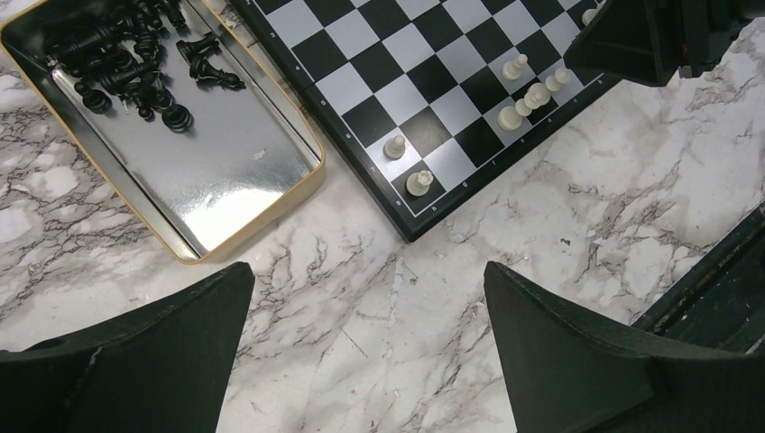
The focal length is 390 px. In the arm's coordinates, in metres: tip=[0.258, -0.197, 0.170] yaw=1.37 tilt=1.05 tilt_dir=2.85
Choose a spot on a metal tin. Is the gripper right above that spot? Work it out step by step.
Metal tin: at (225, 171)
Spot straight below the gripper: (346, 279)
Gap right in the picture ≈ -0.092 m
Gap up in the picture ≈ 0.079 m
Picture right, in the arm's axes = (cos(yaw), sin(yaw)) = (cos(1.37), sin(1.37)) = (0.199, 0.980)
Picture up, in the arm's axes = (-sin(yaw), cos(yaw)) = (-0.980, 0.199)
Move = gap right × picture right + gap up × picture up = -0.092 × (0.199, 0.980) + 0.079 × (-0.980, 0.199) = (-0.096, -0.074) m
New position = tip + move = (0.258, -0.197) + (-0.096, -0.074) = (0.162, -0.271) m
Distance to move = √((-0.096)² + (-0.074)²) = 0.121 m
Lined up (within 0.02 m)? 0.121 ≥ 0.02, so no
